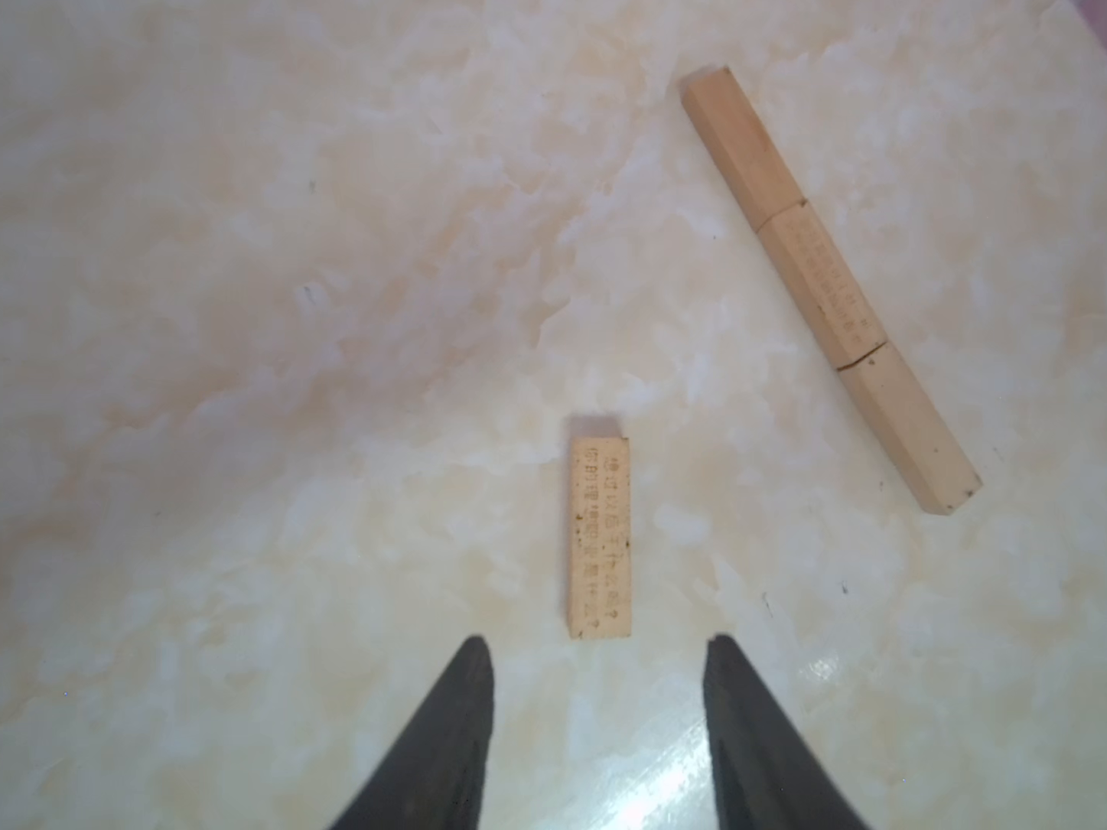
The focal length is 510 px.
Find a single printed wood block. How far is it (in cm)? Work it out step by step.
Pixel: (600, 537)
Edge pixels: (568, 531), (630, 531)
Apparent span = 630 − 568 = 62 px
Actual span ≈ 2.6 cm
Distance = focal length × actual span ÷ apparent span = 510 × 2.6 ÷ 62 = 21.4 cm
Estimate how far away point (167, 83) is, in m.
0.235
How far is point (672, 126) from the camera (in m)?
0.265
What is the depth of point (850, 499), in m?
0.245
